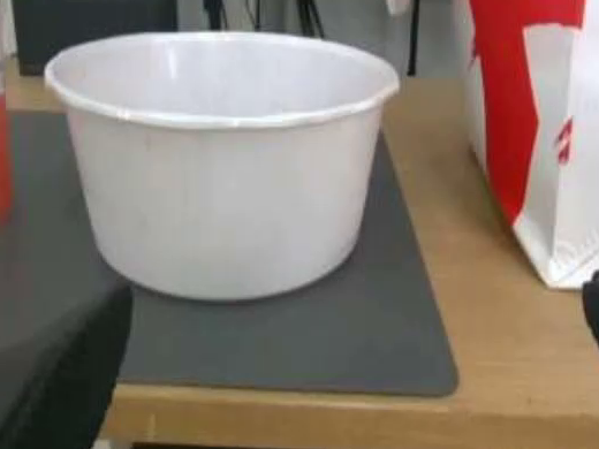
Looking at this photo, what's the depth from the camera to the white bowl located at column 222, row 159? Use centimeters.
About 29.2 centimeters from the camera.

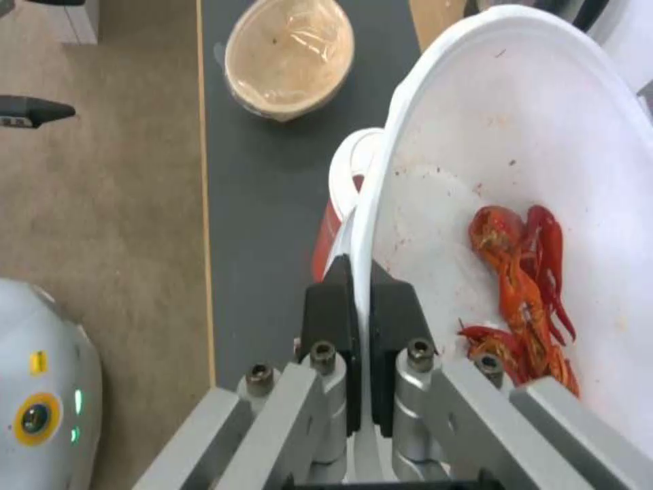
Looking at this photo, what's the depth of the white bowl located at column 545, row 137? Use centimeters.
About 20.3 centimeters from the camera.

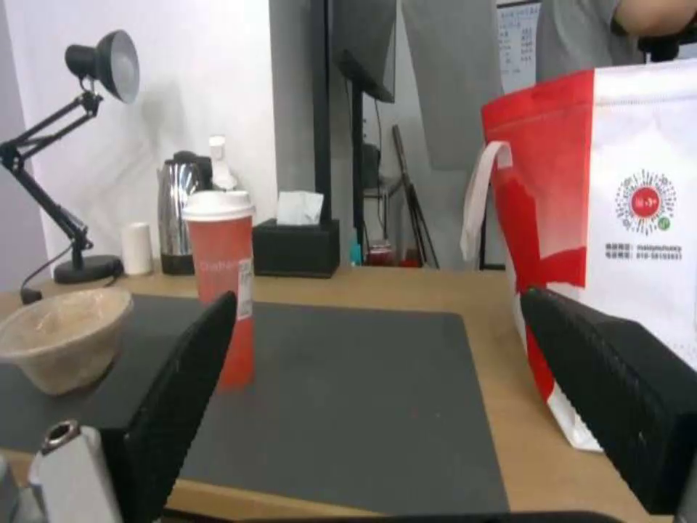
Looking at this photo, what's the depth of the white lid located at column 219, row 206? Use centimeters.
About 41.7 centimeters from the camera.

